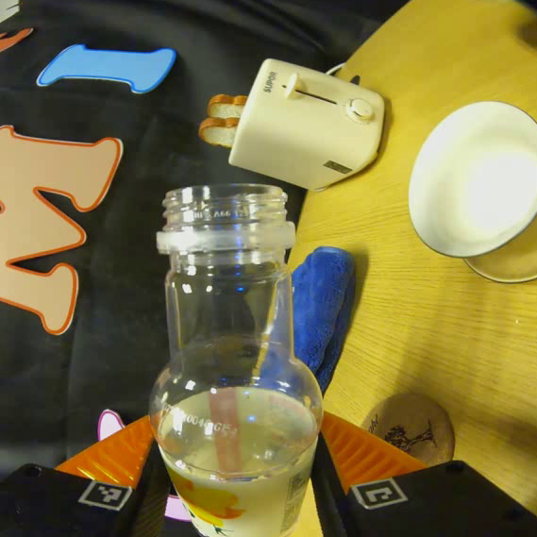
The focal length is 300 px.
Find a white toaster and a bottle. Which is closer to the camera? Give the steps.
White toaster: at (310, 123), depth ≈ 30.0 cm
Bottle: at (235, 401), depth ≈ 8.6 cm
Depths: 8.6 < 30.0
Closer: bottle
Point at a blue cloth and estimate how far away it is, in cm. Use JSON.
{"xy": [319, 344], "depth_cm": 35.0}
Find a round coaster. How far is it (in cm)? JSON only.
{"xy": [407, 420], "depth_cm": 21.2}
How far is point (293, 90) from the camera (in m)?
0.27
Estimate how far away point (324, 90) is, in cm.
28.4
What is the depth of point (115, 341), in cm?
53.1
